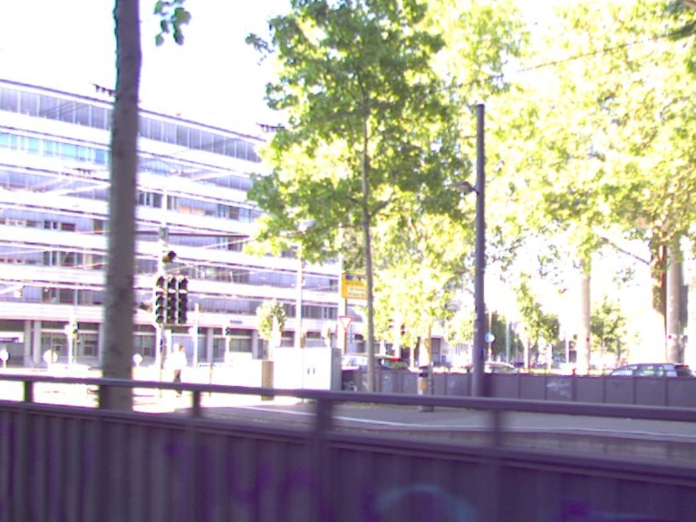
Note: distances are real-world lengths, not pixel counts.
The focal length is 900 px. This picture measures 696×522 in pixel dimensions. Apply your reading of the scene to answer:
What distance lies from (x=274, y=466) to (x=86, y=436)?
5685 mm

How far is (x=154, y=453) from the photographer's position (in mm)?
13509

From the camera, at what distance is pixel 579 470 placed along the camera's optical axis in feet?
37.0

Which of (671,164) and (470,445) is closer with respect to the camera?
(470,445)

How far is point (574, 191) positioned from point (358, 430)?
71.7ft

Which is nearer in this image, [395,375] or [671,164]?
[395,375]

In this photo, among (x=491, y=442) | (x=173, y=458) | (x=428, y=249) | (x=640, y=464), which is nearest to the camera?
(x=640, y=464)

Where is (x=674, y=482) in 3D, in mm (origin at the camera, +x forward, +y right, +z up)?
(10307, 3904, -2562)

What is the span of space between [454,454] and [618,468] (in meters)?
2.73

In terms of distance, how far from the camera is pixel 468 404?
67.9 ft

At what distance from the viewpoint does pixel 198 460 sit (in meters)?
12.5

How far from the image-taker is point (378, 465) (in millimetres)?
11813

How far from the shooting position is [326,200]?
841 inches

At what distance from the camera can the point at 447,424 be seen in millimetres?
17541

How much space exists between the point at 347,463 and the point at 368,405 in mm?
9996

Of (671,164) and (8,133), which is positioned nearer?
(671,164)

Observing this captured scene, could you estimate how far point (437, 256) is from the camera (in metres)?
44.9

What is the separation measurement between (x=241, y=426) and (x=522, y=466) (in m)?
8.39

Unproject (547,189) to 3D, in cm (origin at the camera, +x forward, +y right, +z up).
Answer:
(3273, 734, 254)

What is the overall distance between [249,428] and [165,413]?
4759 millimetres

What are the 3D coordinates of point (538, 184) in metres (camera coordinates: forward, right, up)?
(33.74, 7.22, 2.80)

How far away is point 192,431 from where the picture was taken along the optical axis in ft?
58.1

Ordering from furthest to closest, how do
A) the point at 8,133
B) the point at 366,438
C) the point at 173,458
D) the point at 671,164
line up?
the point at 8,133 > the point at 671,164 > the point at 366,438 > the point at 173,458
